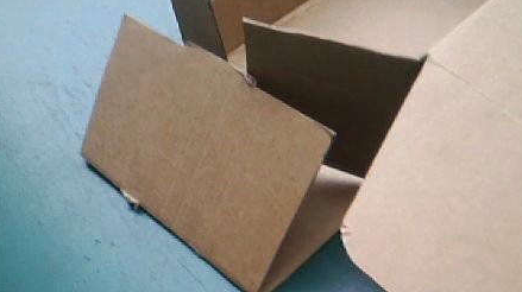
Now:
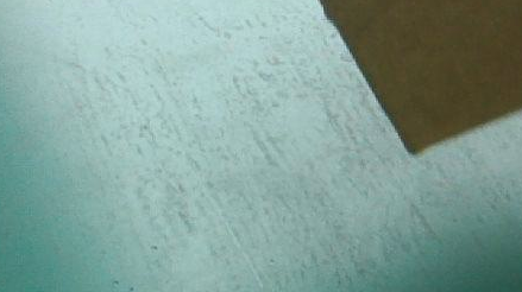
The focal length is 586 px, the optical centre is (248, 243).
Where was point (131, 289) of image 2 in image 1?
[112, 244]
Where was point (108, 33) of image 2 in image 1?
[72, 52]
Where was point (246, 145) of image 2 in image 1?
hidden
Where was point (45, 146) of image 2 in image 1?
[23, 146]
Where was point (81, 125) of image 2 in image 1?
[54, 124]
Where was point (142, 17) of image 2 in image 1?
[100, 34]
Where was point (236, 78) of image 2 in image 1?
hidden
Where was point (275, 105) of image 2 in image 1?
hidden
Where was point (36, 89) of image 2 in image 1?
[11, 104]
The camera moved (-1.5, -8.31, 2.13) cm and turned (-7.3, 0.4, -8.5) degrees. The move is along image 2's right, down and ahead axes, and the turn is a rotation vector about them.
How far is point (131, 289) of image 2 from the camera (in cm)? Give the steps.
In image 1: (112, 244)
Lens distortion: small
Without the rotation = (112, 244) rotated by (7.3, -0.4, 8.5) degrees = (113, 148)
Shift in y = 148 − 289 = -141 px
Pixels from centre = 148 − 243 = -95 px
Depth = (focal length × move down − pixels from centre × move ahead) / shift = (586 × (-8.31) − (-95) × 2.13) / (-141) = (-4869.66 − (-202.35)) / (-141) = -4667.31 / (-141) = 33.1 cm
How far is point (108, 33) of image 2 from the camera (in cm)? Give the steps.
In image 1: (72, 52)
Lens distortion: small
Without the rotation = (72, 52) rotated by (7.3, -0.4, 8.5) degrees = (95, -61)
Shift in y = -61 − 33 = -94 px
Pixels from centre = -61 − 243 = -304 px
Depth = (focal length × move down − pixels from centre × move ahead) / shift = (586 × (-8.31) − (-304) × 2.13) / (-94) = (-4869.66 − (-647.52)) / (-94) = -4222.14 / (-94) = 44.9 cm
